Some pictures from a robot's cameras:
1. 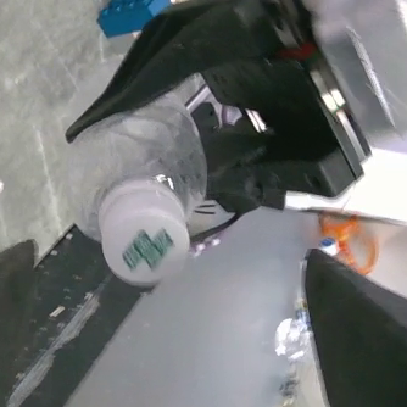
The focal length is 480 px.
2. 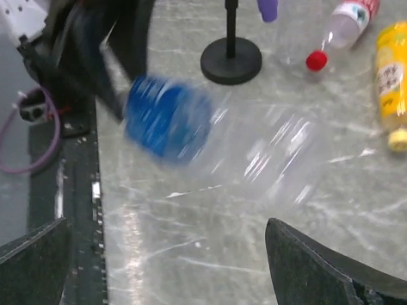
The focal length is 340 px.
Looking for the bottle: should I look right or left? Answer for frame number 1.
Left.
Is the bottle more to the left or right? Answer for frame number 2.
Right.
